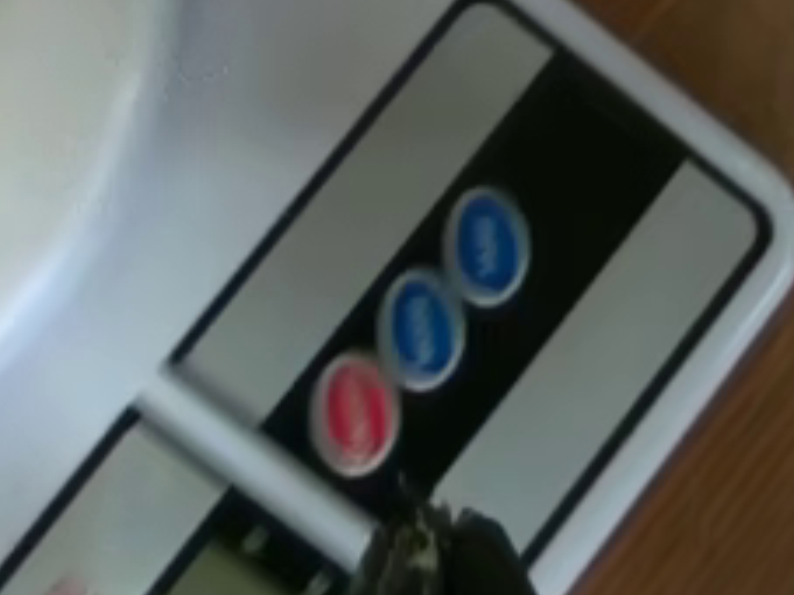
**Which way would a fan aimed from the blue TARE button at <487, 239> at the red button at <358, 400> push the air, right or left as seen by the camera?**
Left

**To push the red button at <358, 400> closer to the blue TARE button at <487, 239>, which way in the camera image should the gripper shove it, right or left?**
Right

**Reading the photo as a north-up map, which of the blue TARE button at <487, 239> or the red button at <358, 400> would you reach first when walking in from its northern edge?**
The blue TARE button

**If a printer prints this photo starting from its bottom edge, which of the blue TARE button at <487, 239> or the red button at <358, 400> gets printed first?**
The red button

